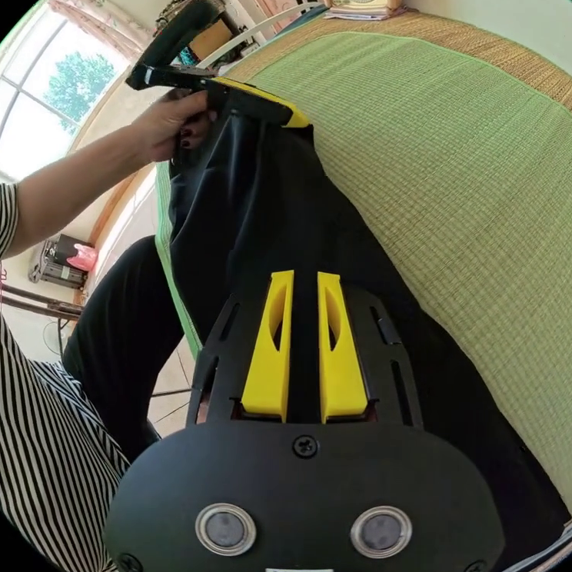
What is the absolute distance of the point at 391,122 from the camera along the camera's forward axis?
234 mm

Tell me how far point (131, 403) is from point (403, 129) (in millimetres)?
623

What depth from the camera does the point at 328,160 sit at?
27.0 centimetres

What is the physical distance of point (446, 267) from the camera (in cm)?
17.6

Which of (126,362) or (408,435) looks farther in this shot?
(126,362)

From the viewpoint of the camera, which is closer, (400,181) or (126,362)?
(400,181)

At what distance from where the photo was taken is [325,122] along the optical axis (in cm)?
28.9

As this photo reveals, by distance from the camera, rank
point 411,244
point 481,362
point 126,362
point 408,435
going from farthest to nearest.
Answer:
point 126,362 > point 411,244 > point 481,362 > point 408,435

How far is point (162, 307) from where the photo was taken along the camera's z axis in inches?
14.19

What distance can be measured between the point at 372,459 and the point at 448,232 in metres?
0.224

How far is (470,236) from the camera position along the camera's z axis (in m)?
0.167

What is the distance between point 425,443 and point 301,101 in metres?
0.497

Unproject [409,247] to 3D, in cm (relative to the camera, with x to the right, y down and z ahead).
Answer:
(12.7, -4.0, 19.8)

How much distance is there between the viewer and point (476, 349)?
0.147 metres

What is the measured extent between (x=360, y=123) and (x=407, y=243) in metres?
0.211

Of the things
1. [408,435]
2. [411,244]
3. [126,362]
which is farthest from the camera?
[126,362]

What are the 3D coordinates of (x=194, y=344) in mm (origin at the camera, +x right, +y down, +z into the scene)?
(-119, 76, 264)

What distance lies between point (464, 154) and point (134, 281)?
0.540 metres

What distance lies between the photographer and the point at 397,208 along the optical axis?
0.212 m

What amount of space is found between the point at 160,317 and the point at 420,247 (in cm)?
41.6

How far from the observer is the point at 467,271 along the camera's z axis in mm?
165

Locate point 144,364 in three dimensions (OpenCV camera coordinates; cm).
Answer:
(-26.8, 14.4, 34.5)

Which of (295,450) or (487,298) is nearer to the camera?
(295,450)
